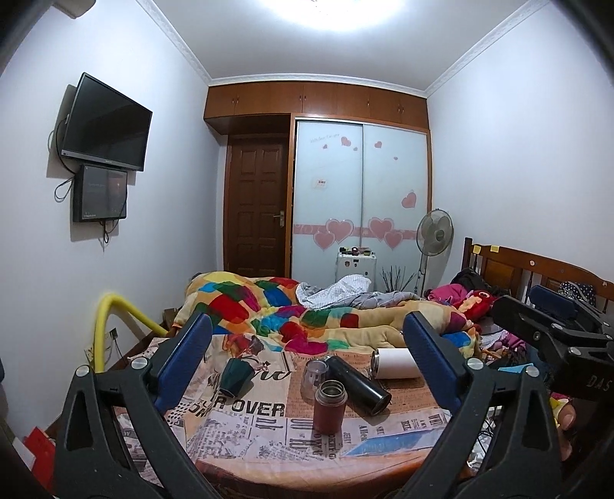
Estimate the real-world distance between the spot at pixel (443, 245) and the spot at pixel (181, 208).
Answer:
2.482 m.
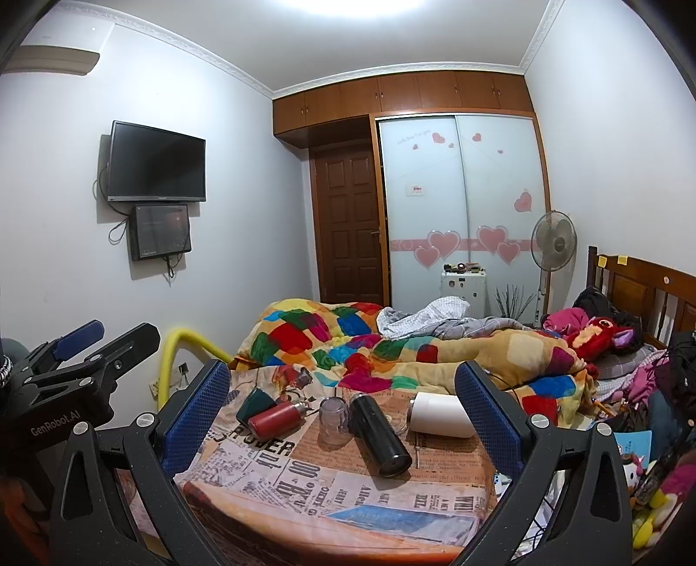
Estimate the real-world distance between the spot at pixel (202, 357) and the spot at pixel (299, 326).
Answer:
0.952 m.
